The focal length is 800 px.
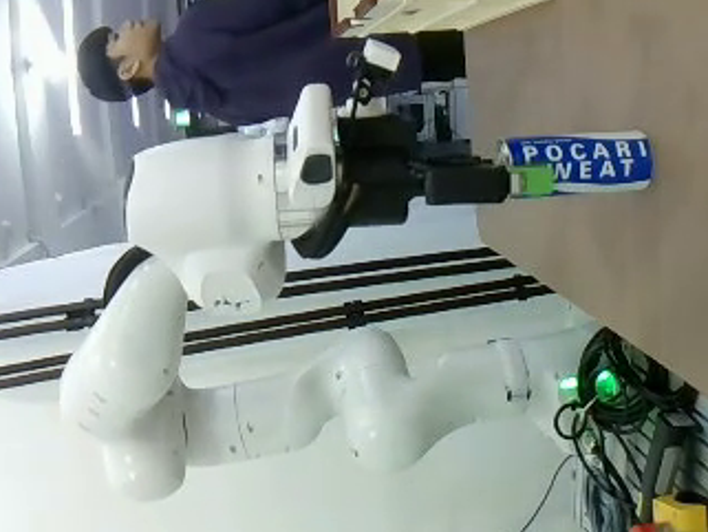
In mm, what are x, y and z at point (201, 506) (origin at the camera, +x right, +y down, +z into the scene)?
(-429, 649, 2090)

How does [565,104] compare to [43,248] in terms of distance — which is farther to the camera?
[43,248]

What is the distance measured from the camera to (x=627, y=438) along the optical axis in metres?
1.01

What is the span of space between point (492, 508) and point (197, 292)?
1.77 m

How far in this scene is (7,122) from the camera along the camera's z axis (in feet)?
12.44

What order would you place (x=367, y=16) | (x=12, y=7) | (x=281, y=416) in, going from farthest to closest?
1. (x=12, y=7)
2. (x=281, y=416)
3. (x=367, y=16)

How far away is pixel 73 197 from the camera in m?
4.81

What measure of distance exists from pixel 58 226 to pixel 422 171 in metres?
4.19

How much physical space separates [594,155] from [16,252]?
3.65m

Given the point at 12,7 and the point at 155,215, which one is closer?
the point at 155,215

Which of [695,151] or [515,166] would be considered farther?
[515,166]

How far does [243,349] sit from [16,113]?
2.63 meters

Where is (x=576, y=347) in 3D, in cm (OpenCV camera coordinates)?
(31.6, 11.4, 109.4)

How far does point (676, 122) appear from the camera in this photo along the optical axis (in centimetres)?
60.4

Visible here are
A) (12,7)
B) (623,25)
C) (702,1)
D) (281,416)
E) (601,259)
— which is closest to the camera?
(702,1)

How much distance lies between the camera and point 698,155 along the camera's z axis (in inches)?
22.62

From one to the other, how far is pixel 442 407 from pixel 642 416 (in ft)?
0.88

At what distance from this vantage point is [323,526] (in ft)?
7.01

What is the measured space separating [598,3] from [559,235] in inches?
11.26

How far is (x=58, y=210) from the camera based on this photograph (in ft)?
14.68

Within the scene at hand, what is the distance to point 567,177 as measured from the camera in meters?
0.64

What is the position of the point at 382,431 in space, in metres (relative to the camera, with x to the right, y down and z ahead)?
(0.035, 0.213, 1.011)

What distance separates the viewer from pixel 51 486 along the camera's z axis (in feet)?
6.69
